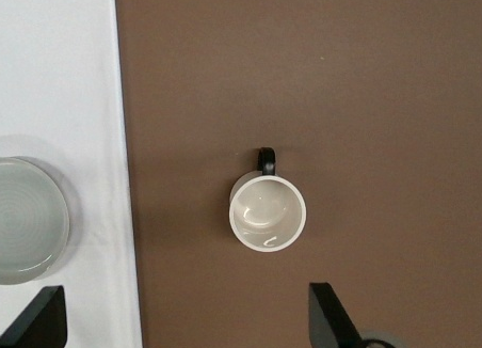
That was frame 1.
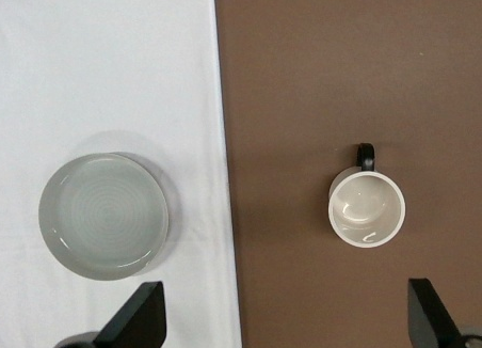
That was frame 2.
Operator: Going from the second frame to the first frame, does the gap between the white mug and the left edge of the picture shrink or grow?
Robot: Shrink.
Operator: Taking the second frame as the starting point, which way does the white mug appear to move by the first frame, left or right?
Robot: Left.
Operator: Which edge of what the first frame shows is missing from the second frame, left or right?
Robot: Right.
